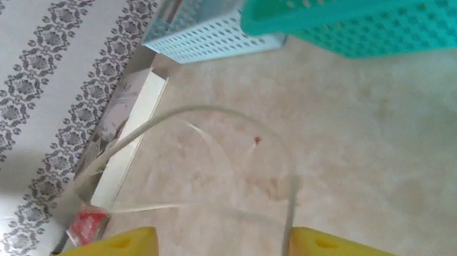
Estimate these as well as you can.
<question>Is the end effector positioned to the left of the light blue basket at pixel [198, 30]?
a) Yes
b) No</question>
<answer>b</answer>
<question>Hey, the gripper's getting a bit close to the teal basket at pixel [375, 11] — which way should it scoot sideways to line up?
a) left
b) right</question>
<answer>b</answer>
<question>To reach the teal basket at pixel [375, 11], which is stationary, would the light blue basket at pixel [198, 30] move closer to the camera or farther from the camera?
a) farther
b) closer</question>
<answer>b</answer>
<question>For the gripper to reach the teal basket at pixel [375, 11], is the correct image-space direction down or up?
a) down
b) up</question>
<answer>b</answer>
